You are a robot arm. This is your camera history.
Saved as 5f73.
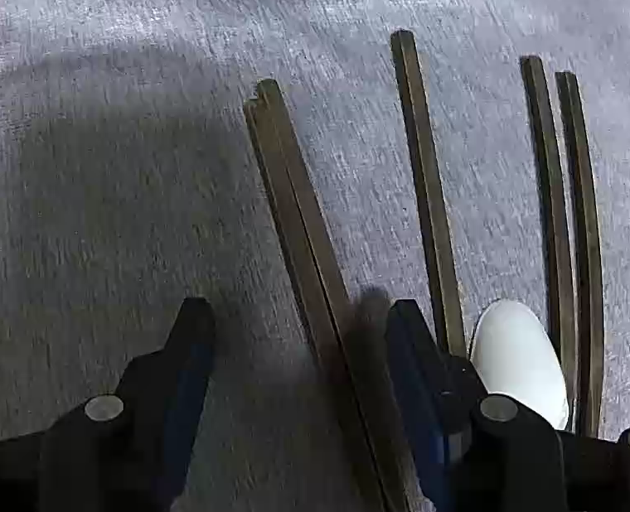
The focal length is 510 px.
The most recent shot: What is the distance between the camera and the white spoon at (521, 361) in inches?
5.4 inches
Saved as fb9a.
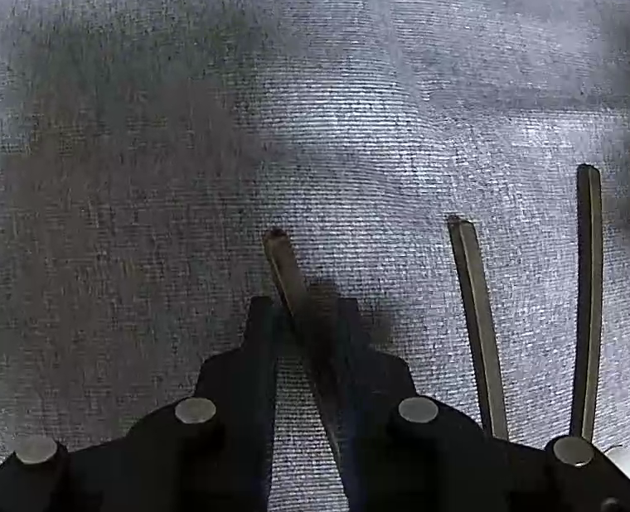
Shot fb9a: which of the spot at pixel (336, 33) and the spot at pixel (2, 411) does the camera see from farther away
the spot at pixel (336, 33)
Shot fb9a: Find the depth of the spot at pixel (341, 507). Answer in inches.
4.9 inches
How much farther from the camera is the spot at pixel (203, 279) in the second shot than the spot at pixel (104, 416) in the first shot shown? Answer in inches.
1.9 inches
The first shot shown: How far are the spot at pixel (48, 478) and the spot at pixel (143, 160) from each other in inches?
3.9 inches
